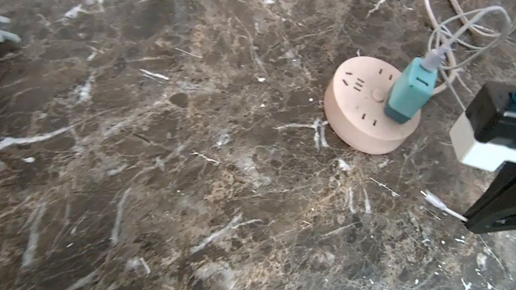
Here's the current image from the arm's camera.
Depth comparison between the teal adapter and the round pink power strip: which is farther?

The round pink power strip

How much is the width of the teal adapter in mm? No need to be exact.

Around 32 mm

